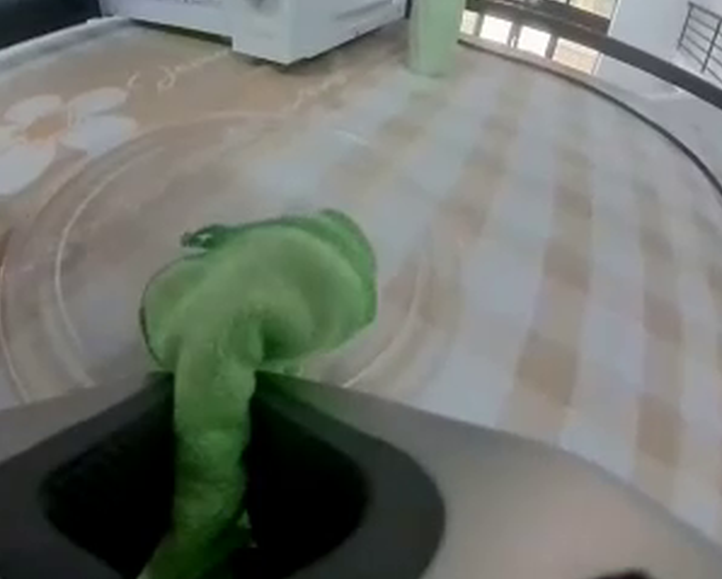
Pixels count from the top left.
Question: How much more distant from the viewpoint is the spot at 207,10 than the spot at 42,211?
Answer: 6.7 inches

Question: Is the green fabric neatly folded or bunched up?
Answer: The green fabric is bunched up.

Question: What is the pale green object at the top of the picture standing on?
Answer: The patterned tabletop covering

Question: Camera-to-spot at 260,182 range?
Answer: 8.6 inches

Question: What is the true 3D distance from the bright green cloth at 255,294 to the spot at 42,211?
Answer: 7.0 inches

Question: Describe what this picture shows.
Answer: A close-up view from a gripper shows a bunched green cloth above a surface with a beige and white checked and floral pattern, with a white object and a pale green object at the far side.

